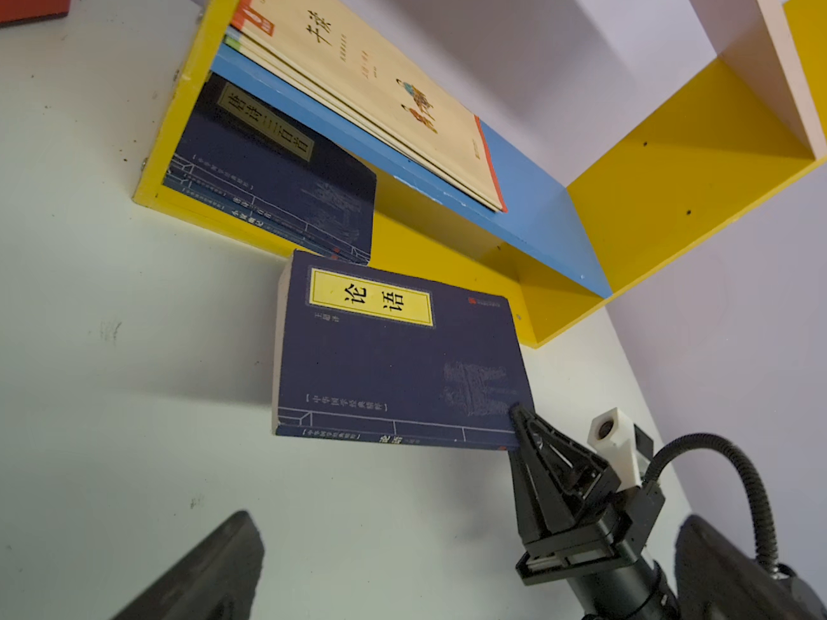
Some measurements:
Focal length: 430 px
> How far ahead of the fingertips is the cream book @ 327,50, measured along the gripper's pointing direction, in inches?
approx. 12.5 in
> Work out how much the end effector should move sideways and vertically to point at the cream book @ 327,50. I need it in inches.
left 4.4 in; up 3.6 in
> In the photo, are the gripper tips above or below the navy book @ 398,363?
below
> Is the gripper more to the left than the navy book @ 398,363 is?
no
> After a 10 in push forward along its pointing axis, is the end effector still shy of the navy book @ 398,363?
no
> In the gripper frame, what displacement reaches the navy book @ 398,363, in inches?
left 1.8 in; down 3.2 in; forward 6.7 in
